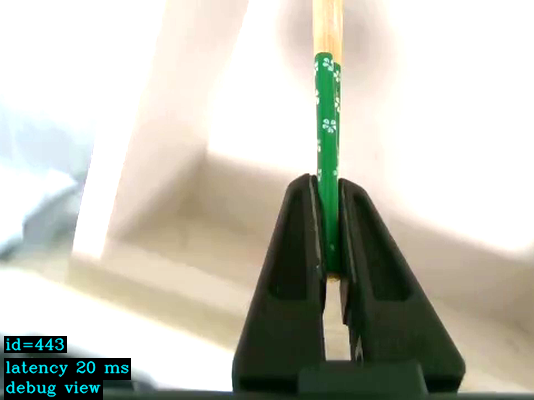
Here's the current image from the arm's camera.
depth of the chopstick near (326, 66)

13.1 centimeters

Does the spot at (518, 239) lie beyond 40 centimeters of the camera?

no

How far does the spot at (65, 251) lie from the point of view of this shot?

22.6 centimeters

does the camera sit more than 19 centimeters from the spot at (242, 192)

yes

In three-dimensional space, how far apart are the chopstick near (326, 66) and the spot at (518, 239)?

29.2 centimeters

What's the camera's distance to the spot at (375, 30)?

31.2 centimeters

